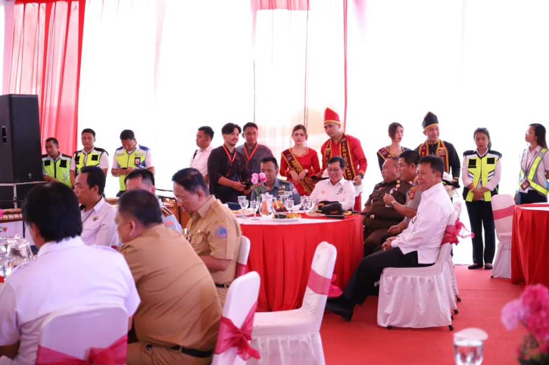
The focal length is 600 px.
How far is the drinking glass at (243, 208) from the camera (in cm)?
507.0
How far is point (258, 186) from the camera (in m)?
5.26
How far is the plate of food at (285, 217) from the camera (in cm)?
482.4
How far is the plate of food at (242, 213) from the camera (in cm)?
508.4
